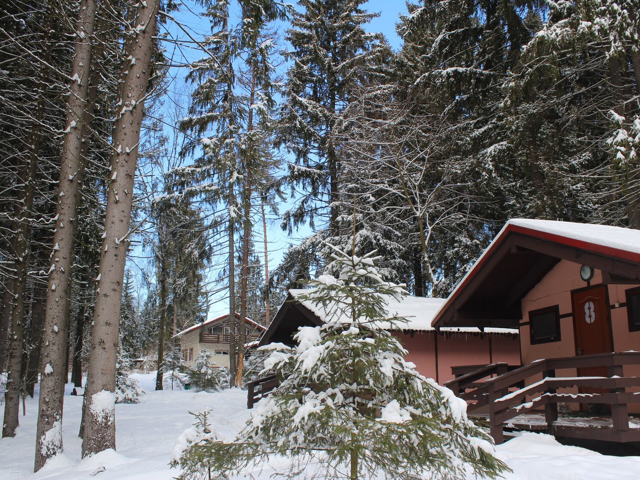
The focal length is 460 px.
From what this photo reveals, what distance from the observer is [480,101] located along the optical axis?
19061mm

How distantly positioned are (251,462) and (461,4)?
19.2 m

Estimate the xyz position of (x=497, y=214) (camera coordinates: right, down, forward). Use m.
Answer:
(8.28, -1.17, 21.46)

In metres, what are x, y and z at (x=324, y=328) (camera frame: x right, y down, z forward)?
(0.04, 0.76, 3.94)

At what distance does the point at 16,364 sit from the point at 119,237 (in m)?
6.40

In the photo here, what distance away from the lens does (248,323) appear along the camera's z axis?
39154 mm

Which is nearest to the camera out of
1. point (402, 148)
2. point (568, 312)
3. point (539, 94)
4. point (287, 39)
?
point (568, 312)

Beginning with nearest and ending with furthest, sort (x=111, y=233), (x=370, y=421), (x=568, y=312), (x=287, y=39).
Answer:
(x=370, y=421)
(x=111, y=233)
(x=568, y=312)
(x=287, y=39)

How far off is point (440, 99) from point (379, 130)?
2.95 metres

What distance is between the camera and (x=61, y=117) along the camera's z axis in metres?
10.6

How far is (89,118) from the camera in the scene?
892 centimetres

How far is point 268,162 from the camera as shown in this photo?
24.2 m

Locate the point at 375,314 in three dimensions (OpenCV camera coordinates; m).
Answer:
(0.45, 0.61, 3.76)

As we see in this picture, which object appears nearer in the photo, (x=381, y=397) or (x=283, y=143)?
(x=381, y=397)

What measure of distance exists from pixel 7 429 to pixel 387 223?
687 inches

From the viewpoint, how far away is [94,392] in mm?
6732

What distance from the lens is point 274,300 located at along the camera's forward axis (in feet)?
127

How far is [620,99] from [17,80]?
16.4m

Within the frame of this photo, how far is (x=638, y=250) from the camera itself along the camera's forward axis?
6157 mm

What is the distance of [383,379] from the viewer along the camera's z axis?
353cm

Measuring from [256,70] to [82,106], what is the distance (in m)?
3.43

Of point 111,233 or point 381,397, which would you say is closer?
point 381,397

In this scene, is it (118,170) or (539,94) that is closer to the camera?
(118,170)
